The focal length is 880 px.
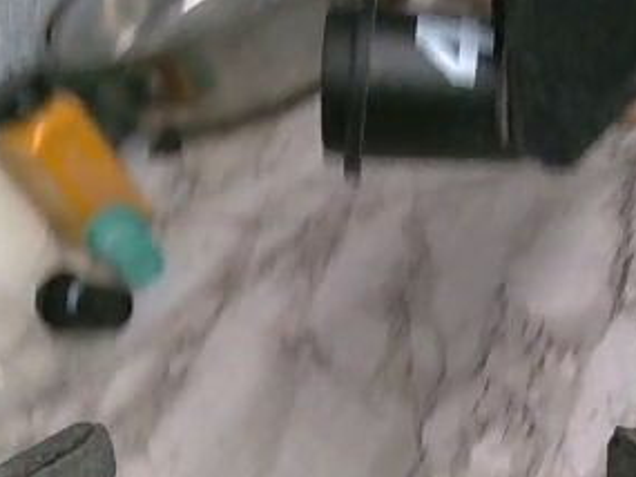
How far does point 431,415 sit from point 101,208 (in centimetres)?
25.5

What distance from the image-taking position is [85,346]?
45.7 cm

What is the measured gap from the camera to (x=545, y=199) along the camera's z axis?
0.397m

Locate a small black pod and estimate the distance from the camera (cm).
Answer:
[81,304], 44.6 cm

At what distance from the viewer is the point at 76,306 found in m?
0.446

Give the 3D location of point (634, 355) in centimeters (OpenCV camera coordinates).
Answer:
(11.5, 4.2, 30.9)

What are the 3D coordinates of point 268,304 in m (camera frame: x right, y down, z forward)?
(-0.023, 0.032, 0.421)

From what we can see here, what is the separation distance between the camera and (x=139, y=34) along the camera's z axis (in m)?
0.662

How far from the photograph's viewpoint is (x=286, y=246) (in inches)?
17.82

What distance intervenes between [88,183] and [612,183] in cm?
28.0

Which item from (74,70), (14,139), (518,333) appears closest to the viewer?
(518,333)

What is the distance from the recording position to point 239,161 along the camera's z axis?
1.769ft

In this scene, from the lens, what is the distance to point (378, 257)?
1.357 ft

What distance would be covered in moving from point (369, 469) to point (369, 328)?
2.99 inches

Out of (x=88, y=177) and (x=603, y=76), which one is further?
(x=88, y=177)

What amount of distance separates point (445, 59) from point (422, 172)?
0.957ft

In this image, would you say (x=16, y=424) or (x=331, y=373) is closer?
(x=331, y=373)

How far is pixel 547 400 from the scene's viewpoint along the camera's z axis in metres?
0.310

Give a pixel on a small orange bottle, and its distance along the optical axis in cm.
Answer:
(65, 170), 48.8 cm
